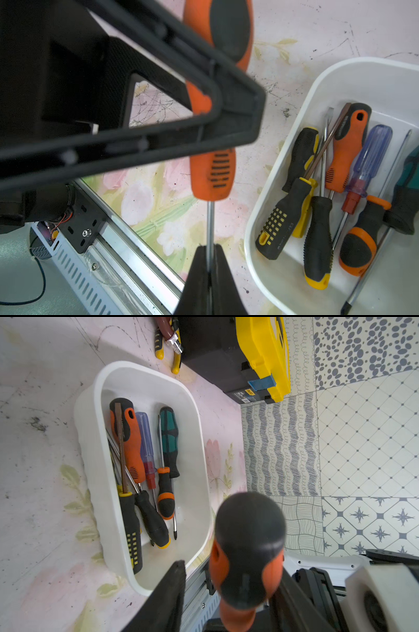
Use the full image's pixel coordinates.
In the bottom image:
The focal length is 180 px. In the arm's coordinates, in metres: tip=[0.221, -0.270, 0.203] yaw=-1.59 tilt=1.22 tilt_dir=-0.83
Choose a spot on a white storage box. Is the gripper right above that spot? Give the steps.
White storage box: pixel (95, 480)
Going straight down, the gripper lands at: (58, 545)
Gap right in the image ~ 0.006 m
Gap up in the image ~ 0.060 m
Image right, in the arm's axes = (cos(yaw), sin(yaw)) = (cos(-1.59), sin(-1.59)) = (-0.019, -1.000)
Image up, in the arm's axes = (-sin(yaw), cos(yaw)) = (1.000, -0.019)
Move = gap right * image right + gap up * image up = 0.006 * (-0.019, -1.000) + 0.060 * (1.000, -0.019) = (0.060, -0.007) m
Goal = tip + move = (0.221, -0.270) + (0.060, -0.007) = (0.281, -0.277) m
Length of the move = sqrt(0.060**2 + (-0.007)**2) = 0.060 m
Lined up (within 0.02 m)? 0.060 >= 0.02, so no
